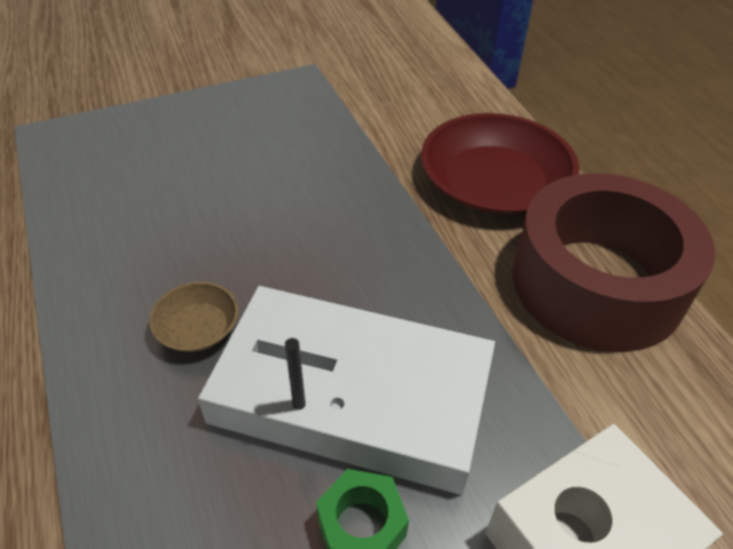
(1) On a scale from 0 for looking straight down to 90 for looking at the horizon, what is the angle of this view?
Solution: 42°
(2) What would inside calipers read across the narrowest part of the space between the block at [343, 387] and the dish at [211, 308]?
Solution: 0.7cm
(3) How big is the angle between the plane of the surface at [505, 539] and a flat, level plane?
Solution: 90°
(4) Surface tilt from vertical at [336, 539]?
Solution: 90°
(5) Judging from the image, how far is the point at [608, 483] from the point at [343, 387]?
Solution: 13.6cm
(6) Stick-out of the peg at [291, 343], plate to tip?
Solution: 5.3cm
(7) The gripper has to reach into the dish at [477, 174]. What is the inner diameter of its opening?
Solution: 10.8cm
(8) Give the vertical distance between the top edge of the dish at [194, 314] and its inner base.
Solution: 1.1cm
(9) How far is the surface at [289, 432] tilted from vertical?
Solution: 0°
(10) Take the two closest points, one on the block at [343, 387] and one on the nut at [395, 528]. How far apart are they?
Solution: 1.0cm
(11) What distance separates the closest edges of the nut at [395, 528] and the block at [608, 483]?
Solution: 3.8cm
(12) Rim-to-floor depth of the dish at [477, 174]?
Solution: 1.7cm
